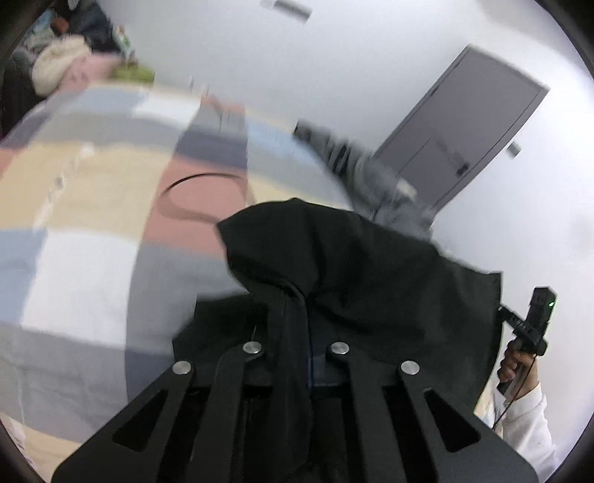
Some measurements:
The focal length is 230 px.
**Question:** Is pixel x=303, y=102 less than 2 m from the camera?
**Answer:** Yes

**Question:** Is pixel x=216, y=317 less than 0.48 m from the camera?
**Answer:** Yes

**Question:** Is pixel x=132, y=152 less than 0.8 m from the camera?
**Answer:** Yes

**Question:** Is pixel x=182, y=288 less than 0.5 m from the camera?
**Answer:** Yes

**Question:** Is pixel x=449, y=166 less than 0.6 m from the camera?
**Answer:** No

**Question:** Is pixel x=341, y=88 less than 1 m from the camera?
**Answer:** No

